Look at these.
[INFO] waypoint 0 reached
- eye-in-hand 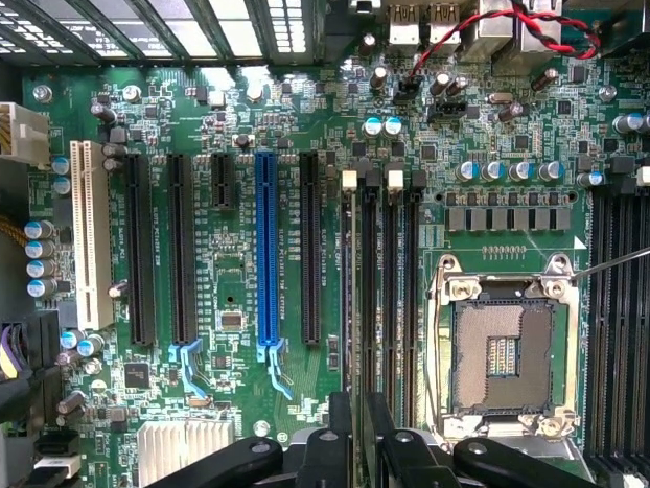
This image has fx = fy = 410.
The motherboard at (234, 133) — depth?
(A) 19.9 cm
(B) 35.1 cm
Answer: (A)
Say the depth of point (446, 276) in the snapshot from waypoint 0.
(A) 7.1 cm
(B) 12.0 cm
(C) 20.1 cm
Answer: (C)
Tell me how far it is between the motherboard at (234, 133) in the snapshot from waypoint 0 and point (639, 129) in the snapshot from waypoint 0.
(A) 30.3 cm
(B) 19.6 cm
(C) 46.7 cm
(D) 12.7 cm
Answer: (B)
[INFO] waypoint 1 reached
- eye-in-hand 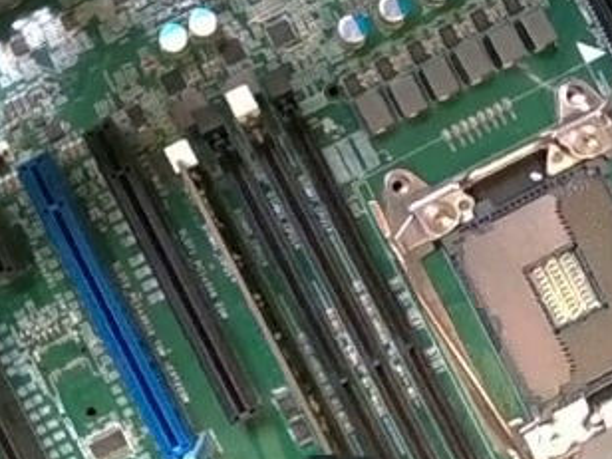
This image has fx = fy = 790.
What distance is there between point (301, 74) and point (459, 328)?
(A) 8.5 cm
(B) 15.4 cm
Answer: (A)
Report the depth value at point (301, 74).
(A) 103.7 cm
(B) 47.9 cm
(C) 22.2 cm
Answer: (C)
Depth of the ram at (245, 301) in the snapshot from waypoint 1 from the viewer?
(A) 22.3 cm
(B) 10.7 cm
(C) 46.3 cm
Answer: (A)
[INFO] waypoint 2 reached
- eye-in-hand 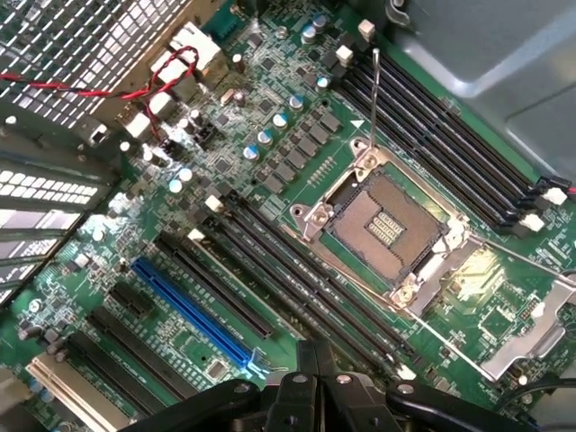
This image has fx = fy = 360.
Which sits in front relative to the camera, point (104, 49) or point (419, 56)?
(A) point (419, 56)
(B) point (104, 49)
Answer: (B)
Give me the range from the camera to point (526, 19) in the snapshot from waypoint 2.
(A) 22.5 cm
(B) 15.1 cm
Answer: (B)
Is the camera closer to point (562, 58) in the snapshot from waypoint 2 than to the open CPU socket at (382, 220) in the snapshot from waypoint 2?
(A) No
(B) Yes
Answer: (B)
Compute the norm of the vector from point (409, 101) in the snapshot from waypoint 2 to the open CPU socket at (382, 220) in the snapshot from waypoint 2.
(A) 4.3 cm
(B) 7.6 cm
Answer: (B)
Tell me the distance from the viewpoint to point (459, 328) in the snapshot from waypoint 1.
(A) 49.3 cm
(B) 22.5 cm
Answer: (B)
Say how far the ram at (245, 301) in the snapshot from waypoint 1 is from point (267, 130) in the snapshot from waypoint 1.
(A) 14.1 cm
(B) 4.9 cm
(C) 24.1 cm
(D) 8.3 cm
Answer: (B)
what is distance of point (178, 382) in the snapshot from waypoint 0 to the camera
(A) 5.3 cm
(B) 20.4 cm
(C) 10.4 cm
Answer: (B)
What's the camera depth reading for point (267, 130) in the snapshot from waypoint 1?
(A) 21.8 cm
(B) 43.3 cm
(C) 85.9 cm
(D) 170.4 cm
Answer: (A)
